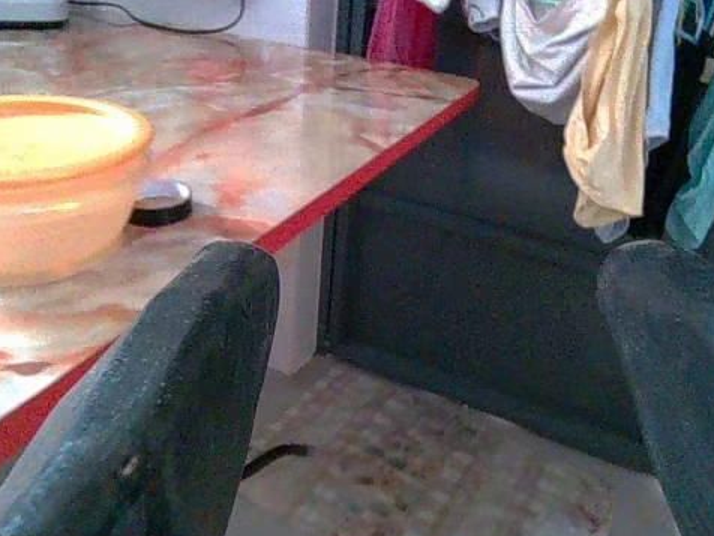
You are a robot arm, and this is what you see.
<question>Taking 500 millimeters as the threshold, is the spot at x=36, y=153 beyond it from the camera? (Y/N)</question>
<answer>N</answer>
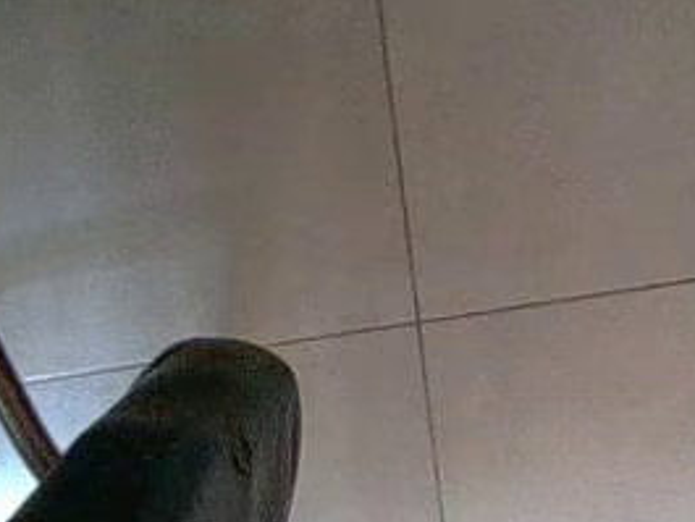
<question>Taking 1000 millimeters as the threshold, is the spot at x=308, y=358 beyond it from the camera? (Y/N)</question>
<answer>N</answer>
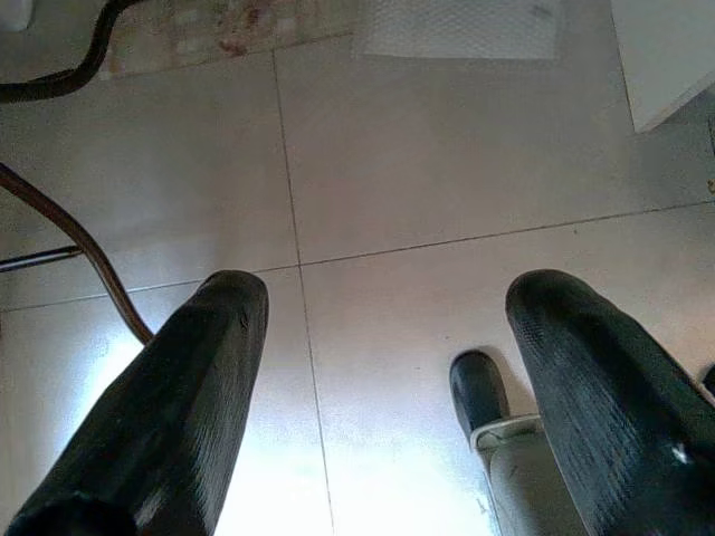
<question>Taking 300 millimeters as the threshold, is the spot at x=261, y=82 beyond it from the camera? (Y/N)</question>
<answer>Y</answer>
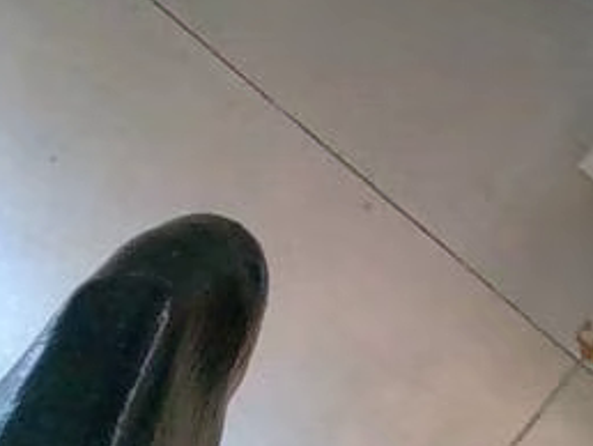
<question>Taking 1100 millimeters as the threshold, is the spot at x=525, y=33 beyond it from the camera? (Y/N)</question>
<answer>N</answer>
